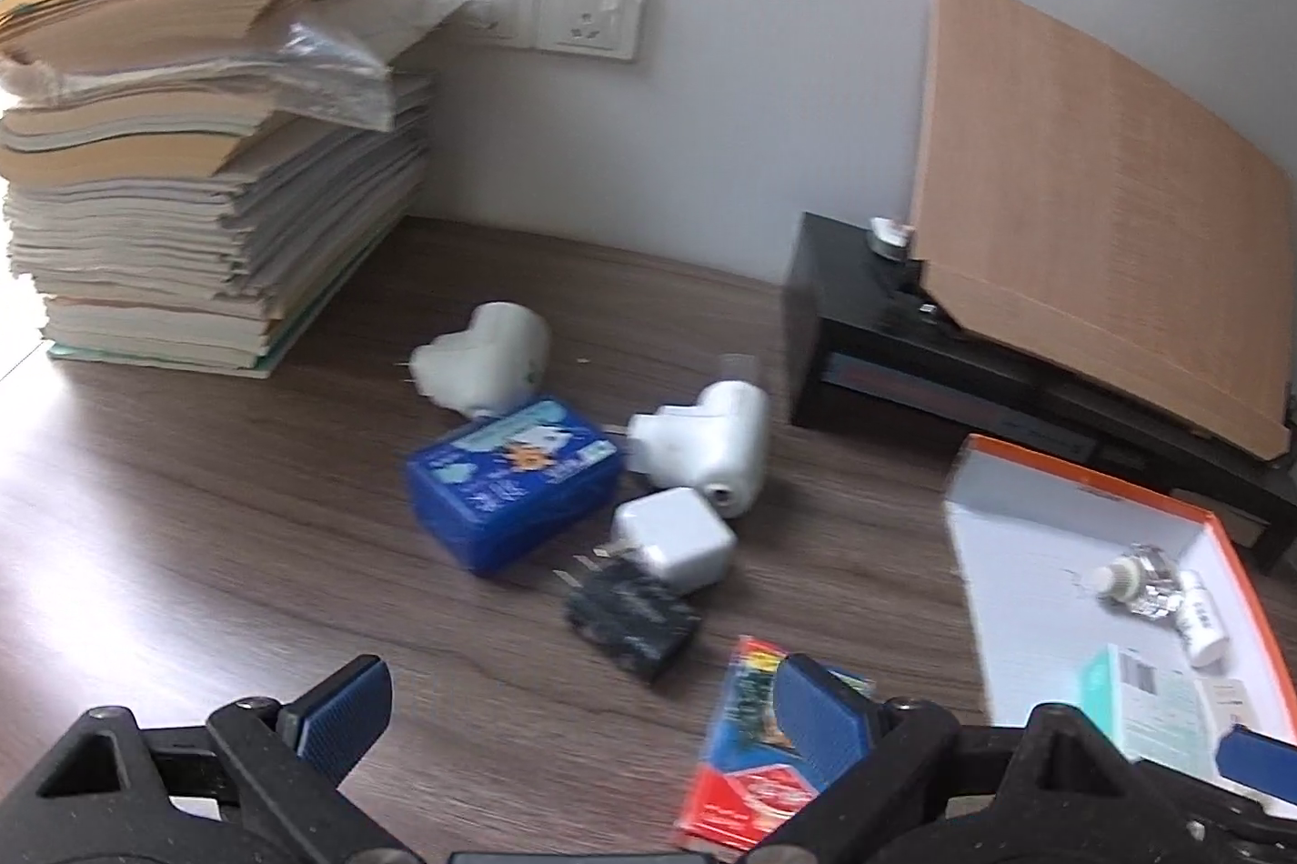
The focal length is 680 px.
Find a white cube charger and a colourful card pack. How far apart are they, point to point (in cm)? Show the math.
White cube charger: pixel (675, 539), depth: about 28.6 cm
Colourful card pack: pixel (757, 751), depth: about 22.9 cm
Difference in the image plane: about 7.8 cm
Depth difference = 28.6 - 22.9 = 5.7 cm
Distance = sqrt(difference in the image plane^2 + depth difference^2) = sqrt(7.8^2 + 5.7^2) = 9.7 cm
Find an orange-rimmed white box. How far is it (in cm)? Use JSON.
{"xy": [1001, 479], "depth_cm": 34.6}
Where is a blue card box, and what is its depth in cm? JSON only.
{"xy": [509, 489], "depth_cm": 28.9}
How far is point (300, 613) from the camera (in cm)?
27.0
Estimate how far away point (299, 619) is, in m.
0.267
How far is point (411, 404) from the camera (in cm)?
37.6
